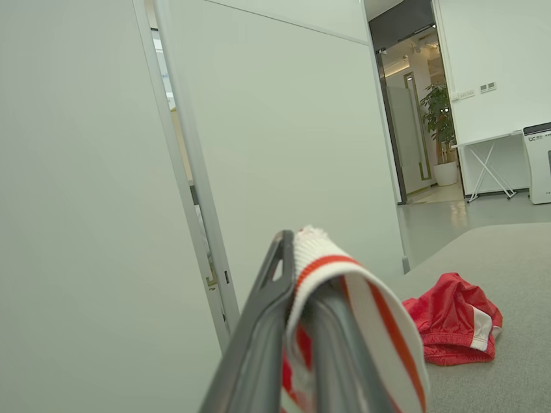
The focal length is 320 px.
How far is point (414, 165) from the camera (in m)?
4.64
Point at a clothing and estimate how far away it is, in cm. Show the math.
Position in the image: (458, 319)
Opposite edges: (440, 278), (473, 362)
Apparent size = √((473 − 440)² + (362 − 278)²) = 90 px
Actual size ≈ 13.7 cm
Distance from the camera = focal length × actual size ÷ apparent size = 320 × 13.7 ÷ 90 = 48.7 cm
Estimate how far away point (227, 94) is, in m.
0.88
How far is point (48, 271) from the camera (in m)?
0.59
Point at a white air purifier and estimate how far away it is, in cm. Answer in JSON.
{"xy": [548, 137], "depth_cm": 270.4}
